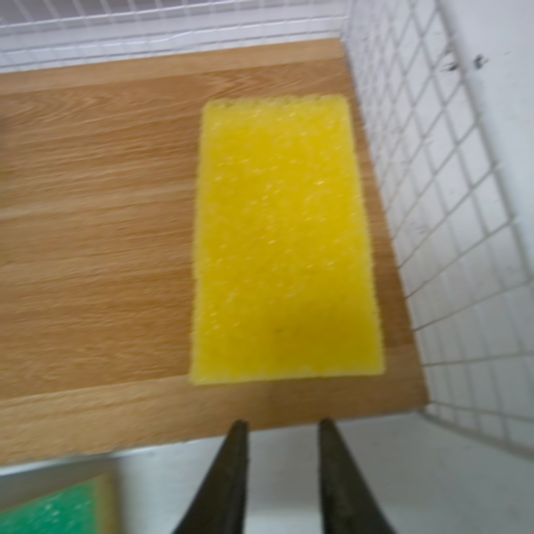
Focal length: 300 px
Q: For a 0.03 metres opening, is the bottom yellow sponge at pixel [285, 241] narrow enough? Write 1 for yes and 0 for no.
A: 0
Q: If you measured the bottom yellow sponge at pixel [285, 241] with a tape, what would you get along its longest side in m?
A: 0.115 metres
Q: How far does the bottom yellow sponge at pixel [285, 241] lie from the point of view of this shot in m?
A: 0.117 metres
